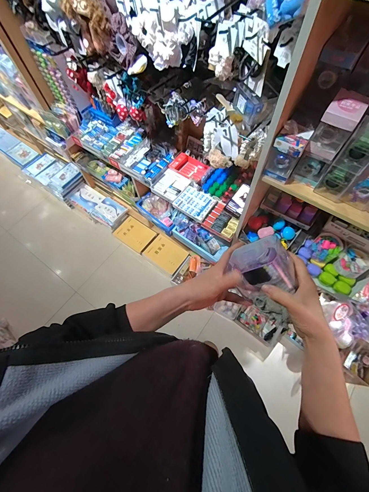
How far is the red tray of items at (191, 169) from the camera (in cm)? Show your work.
Opposite edges: (174, 158), (205, 175)
Real span ~ 16.4 cm
Span in pixels = sqrt((205 - 174)**2 + (175 - 158)**2) = 35 px
Focal length ~ 230 px
Distance = focal length * real span / span in pixels = 230 * 16.4 / 35 = 107.8 cm
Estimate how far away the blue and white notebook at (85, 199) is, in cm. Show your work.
Opposite edges: (69, 199), (105, 196)
Real span ~ 27.3 cm
Span in pixels = sqrt((105 - 69)**2 + (199 - 196)**2) = 36 px
Distance = focal length * real span / span in pixels = 230 * 27.3 / 36 = 174.4 cm
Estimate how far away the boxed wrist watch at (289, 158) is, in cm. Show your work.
Opposite edges: (308, 130), (282, 182)
Real span ~ 14.1 cm
Span in pixels = sqrt((308 - 282)**2 + (182 - 130)**2) = 58 px
Distance = focal length * real span / span in pixels = 230 * 14.1 / 58 = 55.9 cm
